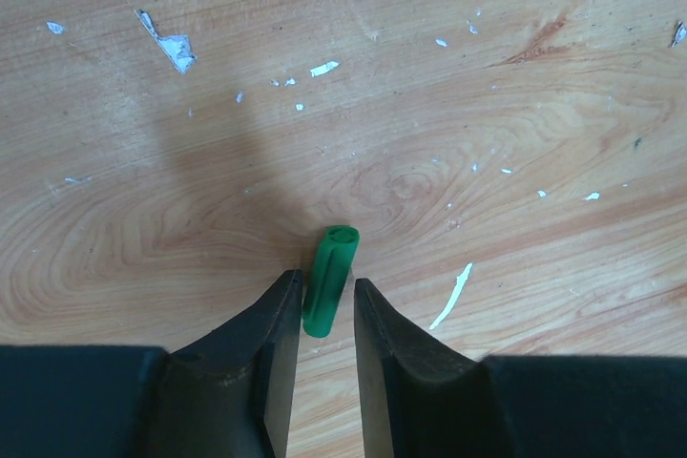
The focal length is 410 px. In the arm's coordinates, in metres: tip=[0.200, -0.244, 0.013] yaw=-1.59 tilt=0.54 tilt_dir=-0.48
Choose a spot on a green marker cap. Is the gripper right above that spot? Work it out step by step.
Green marker cap: at (330, 279)
Spot straight below the gripper: (325, 284)
Offset right in the picture: about 0.001 m
Offset up in the picture: about 0.005 m
Picture right, in the arm's axes = (cos(yaw), sin(yaw)) = (cos(-1.59), sin(-1.59)) = (-0.019, -1.000)
Picture up, in the arm's axes = (-sin(yaw), cos(yaw)) = (1.000, -0.019)
Move = offset right * picture right + offset up * picture up = 0.001 * (-0.019, -1.000) + 0.005 * (1.000, -0.019) = (0.005, -0.001) m
New position = tip + move = (0.200, -0.244) + (0.005, -0.001) = (0.205, -0.245) m
Length of the move = sqrt(0.005^2 + (-0.001)^2) = 0.005 m
Lined up (within 0.02 m)? 0.005 < 0.02, so yes
